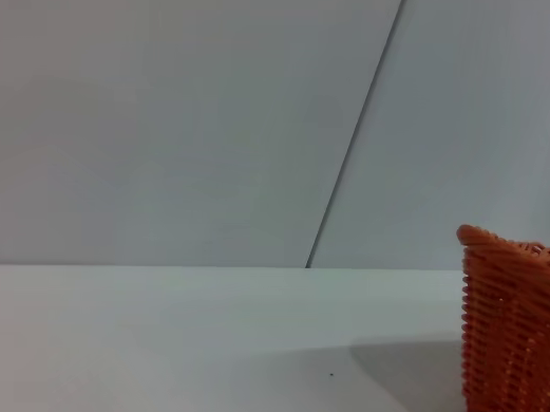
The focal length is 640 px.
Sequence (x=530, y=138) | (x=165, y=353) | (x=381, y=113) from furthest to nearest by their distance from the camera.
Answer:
1. (x=530, y=138)
2. (x=381, y=113)
3. (x=165, y=353)

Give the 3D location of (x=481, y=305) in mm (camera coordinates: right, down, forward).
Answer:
(106, 51, 339)

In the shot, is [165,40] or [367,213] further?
[367,213]

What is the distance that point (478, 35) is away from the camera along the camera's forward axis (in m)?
0.497

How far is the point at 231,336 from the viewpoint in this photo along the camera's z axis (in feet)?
1.206

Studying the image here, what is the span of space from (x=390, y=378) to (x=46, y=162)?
0.231m

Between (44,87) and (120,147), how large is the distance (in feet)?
0.188

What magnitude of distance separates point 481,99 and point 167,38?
0.288 metres

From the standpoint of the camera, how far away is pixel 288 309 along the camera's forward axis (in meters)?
0.428

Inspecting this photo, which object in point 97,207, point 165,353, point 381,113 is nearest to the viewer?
point 165,353

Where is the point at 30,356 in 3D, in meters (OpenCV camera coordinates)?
(-0.111, 0.068, 0.289)

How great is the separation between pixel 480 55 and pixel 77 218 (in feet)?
1.081

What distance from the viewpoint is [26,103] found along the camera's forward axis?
0.332 m

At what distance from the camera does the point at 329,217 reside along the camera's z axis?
1.644 ft

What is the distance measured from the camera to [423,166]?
0.533 m

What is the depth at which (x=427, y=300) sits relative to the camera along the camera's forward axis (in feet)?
1.757

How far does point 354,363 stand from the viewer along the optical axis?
1.261 ft

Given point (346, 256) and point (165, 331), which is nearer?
point (165, 331)

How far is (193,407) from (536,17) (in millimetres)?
415

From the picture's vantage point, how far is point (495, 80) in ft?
1.749

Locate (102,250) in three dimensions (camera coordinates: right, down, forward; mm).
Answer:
(-107, 28, 398)

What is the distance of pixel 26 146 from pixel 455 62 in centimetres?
32.1
